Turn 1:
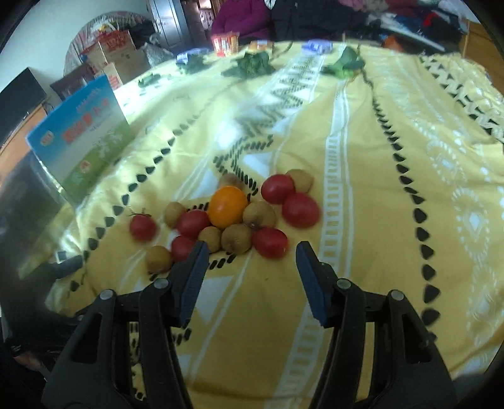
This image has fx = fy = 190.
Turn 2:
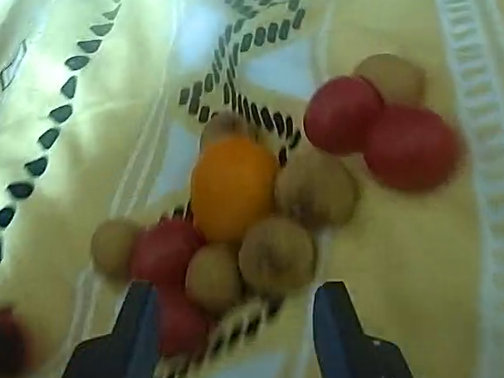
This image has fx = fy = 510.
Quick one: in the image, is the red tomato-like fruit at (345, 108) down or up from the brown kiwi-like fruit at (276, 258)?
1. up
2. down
1
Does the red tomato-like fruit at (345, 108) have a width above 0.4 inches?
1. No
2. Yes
2
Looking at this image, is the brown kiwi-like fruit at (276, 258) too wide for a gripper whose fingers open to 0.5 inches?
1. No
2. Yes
2
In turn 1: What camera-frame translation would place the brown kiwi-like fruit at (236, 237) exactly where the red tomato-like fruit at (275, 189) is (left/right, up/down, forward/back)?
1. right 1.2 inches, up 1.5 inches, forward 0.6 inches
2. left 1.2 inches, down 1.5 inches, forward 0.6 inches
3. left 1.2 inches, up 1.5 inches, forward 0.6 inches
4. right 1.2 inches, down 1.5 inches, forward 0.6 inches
1
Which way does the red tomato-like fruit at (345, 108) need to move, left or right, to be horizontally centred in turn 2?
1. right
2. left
2
